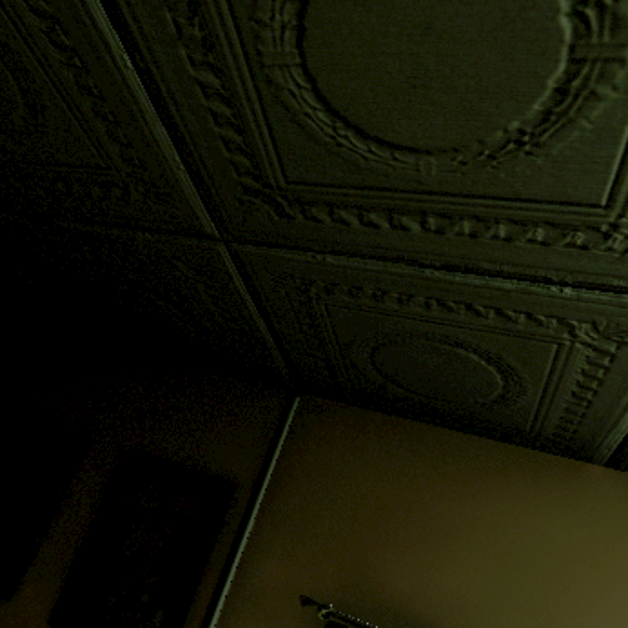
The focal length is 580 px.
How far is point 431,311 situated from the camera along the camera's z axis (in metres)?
1.43

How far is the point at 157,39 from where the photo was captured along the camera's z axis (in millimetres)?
979

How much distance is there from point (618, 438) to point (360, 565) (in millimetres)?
827

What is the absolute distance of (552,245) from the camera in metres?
1.12

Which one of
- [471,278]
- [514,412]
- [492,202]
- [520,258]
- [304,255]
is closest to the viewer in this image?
[492,202]

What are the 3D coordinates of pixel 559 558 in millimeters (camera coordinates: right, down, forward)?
(710, 725, 1757)

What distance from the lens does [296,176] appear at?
3.82 ft

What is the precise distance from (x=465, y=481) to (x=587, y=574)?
407 mm

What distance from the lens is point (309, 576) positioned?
183 centimetres

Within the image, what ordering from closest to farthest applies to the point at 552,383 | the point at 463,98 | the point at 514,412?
the point at 463,98
the point at 552,383
the point at 514,412

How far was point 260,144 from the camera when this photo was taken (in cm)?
112

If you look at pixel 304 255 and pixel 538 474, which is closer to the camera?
pixel 304 255

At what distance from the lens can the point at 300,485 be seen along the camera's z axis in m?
2.00

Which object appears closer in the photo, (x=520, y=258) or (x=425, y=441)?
(x=520, y=258)

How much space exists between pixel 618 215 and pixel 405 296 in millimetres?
486

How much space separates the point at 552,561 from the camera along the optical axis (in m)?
1.75

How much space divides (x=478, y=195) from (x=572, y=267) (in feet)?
0.79

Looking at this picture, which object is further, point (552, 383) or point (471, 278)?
point (552, 383)

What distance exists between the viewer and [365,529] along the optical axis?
1888mm

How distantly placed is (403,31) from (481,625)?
1578 millimetres

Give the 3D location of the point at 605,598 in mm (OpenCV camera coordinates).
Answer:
(805, 805, 1685)

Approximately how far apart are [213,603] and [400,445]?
830 mm

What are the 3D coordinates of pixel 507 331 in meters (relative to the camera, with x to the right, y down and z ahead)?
(0.43, 0.05, 1.40)
